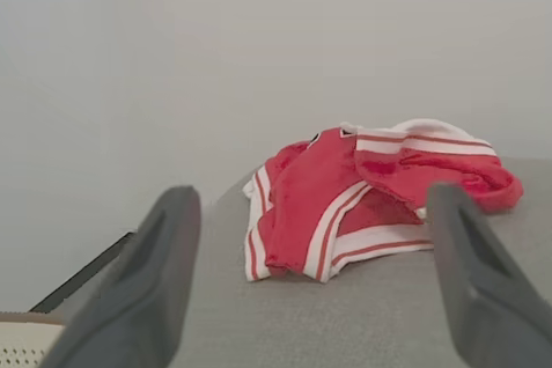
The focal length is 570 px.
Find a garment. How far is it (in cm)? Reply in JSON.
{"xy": [336, 193], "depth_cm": 42.0}
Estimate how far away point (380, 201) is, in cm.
41.9
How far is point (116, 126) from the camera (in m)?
1.068
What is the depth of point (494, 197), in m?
0.440
